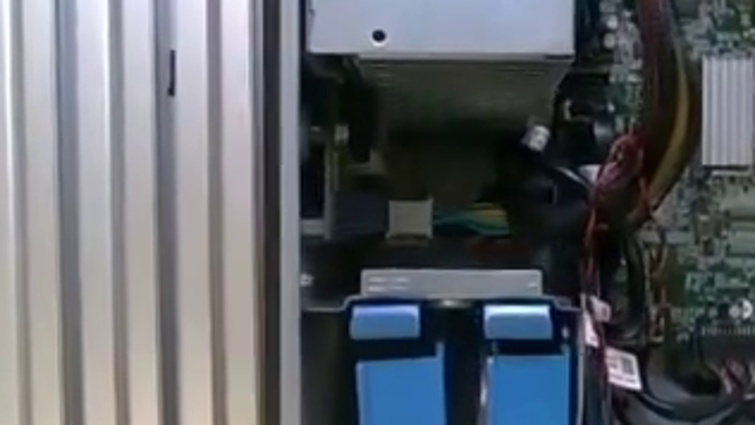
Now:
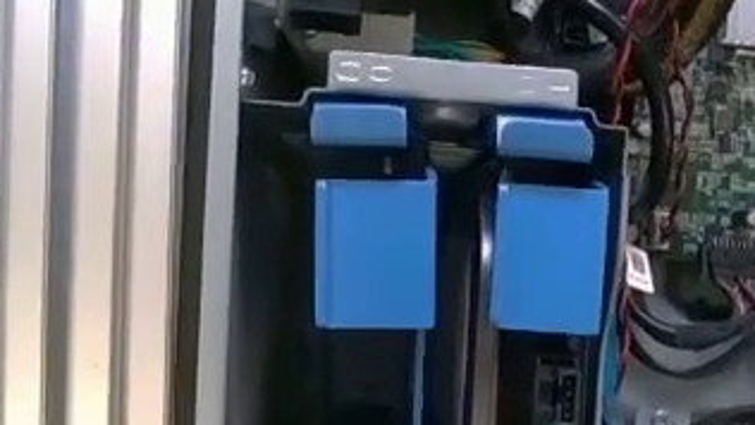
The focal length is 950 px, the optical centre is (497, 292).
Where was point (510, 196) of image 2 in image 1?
[496, 365]
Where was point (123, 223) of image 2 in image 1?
[217, 340]
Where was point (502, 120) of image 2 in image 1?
[488, 310]
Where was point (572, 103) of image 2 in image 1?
[538, 293]
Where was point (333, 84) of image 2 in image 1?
[365, 293]
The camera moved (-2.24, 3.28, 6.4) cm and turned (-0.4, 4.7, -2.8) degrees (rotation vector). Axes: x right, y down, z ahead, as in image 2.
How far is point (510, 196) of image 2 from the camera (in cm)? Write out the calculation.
Same point in image 1: (496, 365)
Lens distortion: small
Without the rotation = (496, 365) rotated by (0.4, -4.7, 2.8) degrees = (415, 357)
Parallax in y = 357 − 196 = 161 px
Pixels from centre = 357 − 292 = 65 px
Depth = (focal length × move down − pixels from centre × move ahead) / parallax = (950 × 3.28 − 65 × 6.4) / 161 = (3116 − 416) / 161 = 2700 / 161 = 16.8 cm
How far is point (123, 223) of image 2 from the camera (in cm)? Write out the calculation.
Same point in image 1: (217, 340)
Lens distortion: small
Without the rotation = (217, 340) rotated by (0.4, -4.7, 2.8) degrees = (128, 319)
Parallax in y = 319 − 223 = 96 px
Pixels from centre = 319 − 292 = 27 px
Depth = (focal length × move down − pixels from centre × move ahead) / parallax = (950 × 3.28 − 27 × 6.4) / 96 = (3116 − 172.8) / 96 = 2943.2 / 96 = 30.7 cm
